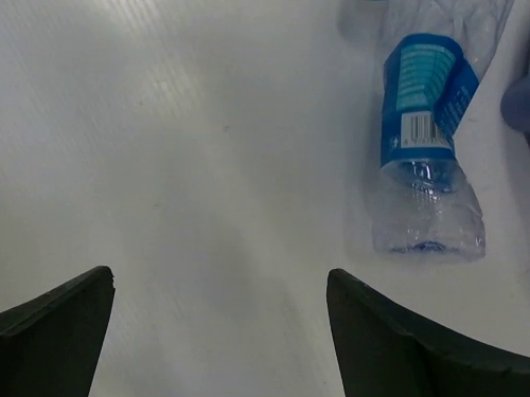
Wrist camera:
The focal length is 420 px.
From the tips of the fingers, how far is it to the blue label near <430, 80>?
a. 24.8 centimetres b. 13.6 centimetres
b

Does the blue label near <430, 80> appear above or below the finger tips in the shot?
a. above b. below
a

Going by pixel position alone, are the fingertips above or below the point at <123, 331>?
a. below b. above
b

